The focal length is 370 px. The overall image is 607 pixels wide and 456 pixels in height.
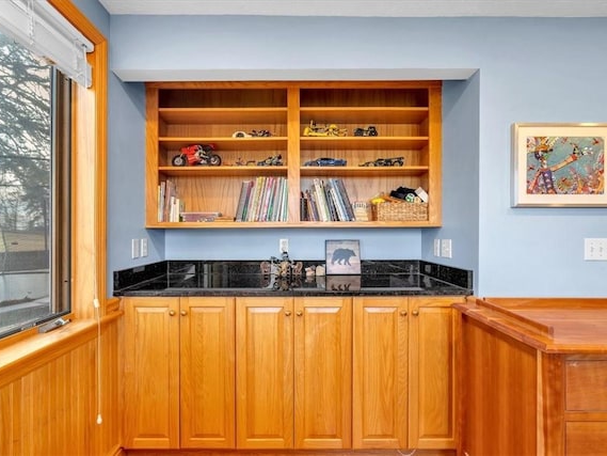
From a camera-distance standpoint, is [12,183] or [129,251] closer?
[12,183]

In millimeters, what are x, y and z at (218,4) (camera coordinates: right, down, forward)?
(-429, -1116, 1831)

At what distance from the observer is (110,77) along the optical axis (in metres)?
1.89

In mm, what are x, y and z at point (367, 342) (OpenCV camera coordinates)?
(334, 599, 1945)

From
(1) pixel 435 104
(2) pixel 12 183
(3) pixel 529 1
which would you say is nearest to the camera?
(2) pixel 12 183

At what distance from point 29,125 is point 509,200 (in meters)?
2.22

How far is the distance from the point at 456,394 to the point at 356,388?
0.52m

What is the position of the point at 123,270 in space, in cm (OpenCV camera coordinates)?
(-98, 23, 197)

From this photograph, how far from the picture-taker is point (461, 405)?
1917 millimetres

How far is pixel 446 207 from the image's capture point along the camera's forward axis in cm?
225

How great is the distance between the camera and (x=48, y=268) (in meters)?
1.57

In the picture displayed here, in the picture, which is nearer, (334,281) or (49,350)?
(49,350)

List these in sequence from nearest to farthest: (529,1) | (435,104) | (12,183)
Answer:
(12,183)
(529,1)
(435,104)

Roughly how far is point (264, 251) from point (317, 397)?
3.37 ft

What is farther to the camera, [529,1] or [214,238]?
[214,238]

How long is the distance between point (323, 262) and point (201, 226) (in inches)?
34.1

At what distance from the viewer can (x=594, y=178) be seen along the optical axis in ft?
6.16

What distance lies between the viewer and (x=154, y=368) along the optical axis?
191 centimetres

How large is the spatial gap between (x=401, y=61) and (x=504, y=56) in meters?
0.52

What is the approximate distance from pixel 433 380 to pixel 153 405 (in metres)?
1.49

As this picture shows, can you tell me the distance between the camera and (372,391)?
1949mm

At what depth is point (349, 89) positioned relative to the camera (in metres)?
2.37

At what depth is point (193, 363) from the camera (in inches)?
75.3
